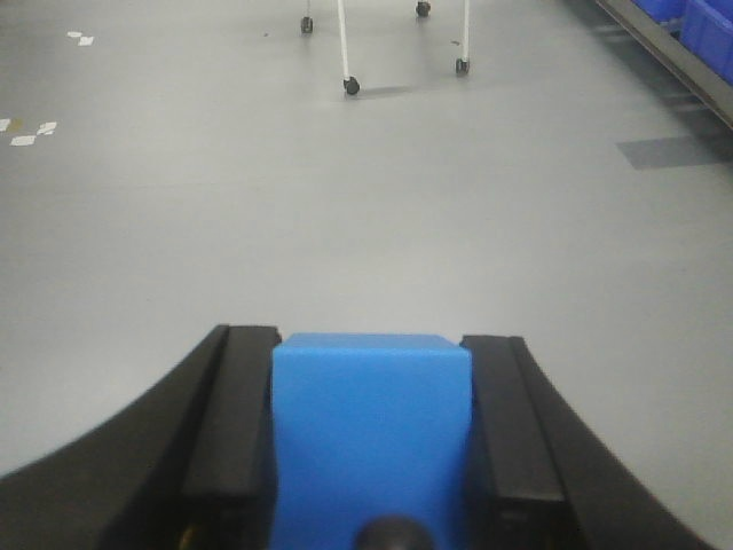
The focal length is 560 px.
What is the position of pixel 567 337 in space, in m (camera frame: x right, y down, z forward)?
(0.489, 0.199, 1.300)

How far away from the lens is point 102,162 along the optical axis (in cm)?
170.3

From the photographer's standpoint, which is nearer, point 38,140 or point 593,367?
point 593,367

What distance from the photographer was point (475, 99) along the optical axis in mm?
1937

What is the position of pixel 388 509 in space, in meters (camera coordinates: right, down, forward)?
(0.007, 0.053, 0.116)

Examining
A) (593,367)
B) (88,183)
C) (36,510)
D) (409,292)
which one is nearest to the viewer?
(36,510)

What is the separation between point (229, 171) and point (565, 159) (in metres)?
1.006

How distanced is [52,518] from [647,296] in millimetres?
1514

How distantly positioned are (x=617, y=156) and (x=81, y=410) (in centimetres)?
159.2

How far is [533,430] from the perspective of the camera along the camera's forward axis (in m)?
0.100

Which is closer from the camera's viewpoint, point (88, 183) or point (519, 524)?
point (519, 524)

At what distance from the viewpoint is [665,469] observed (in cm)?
109.9

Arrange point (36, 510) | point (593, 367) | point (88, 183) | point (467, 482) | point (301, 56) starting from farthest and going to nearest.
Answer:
point (301, 56), point (88, 183), point (593, 367), point (467, 482), point (36, 510)

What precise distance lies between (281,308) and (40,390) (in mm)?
531

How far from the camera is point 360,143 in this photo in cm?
176.9

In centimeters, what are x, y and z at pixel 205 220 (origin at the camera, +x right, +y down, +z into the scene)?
(-39.9, -8.0, 154.2)

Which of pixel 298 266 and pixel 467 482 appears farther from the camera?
pixel 298 266

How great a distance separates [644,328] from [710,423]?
238mm

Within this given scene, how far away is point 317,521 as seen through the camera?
0.407ft

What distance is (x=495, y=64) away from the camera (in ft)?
6.843

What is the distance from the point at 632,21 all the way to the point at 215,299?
5.474 ft

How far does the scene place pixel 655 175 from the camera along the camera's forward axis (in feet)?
5.494

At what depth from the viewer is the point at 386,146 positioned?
1.765 m
